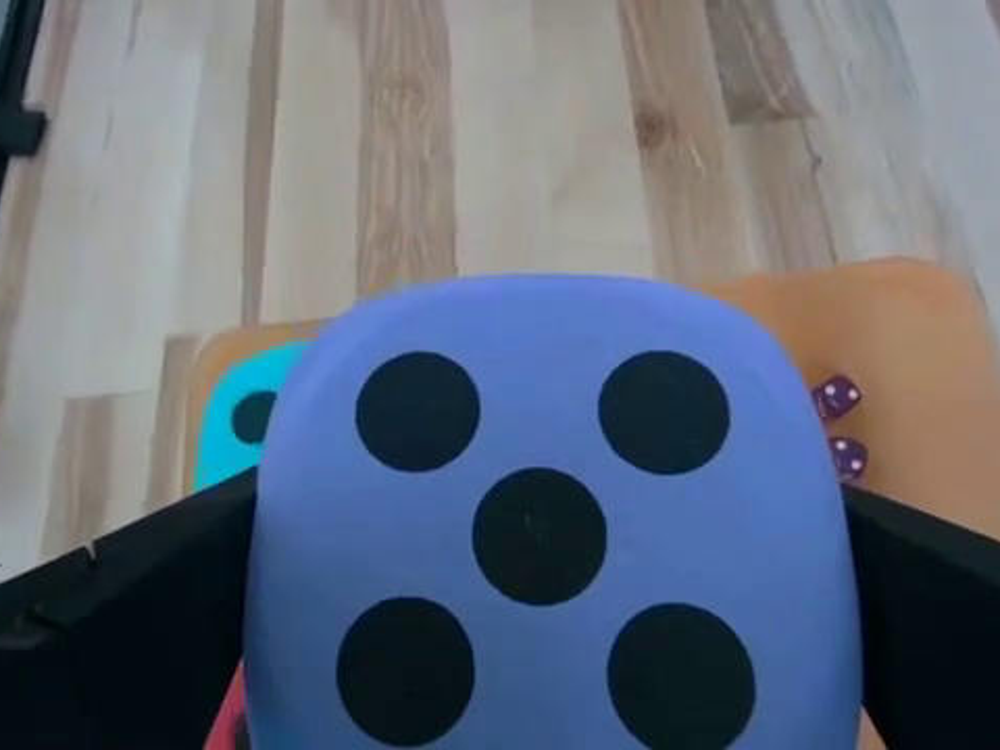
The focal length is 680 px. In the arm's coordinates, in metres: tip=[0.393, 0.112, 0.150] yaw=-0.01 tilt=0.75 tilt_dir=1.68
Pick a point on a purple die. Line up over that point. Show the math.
Purple die: at (548, 576)
Going straight down, the gripper lands at: (536, 492)
Offset right in the image ≈ 0.001 m
Offset up in the image ≈ -0.015 m
Image right, in the arm's axes = (cos(yaw), sin(yaw)) = (cos(-0.01), sin(-0.01)) = (1.000, -0.010)
Image up, in the arm's axes = (-sin(yaw), cos(yaw)) = (0.010, 1.000)
Move = offset right · image right + offset up · image up = 0.001 · (1.000, -0.010) + (-0.015) · (0.010, 1.000) = (0.001, -0.015) m
Target = tip + move = (0.393, 0.112) + (0.001, -0.015) = (0.394, 0.097) m
Distance to move = √(0.001² + (-0.015)²) = 0.015 m
Lined up before the move (within 0.02 m)? 0.015 < 0.02, so yes
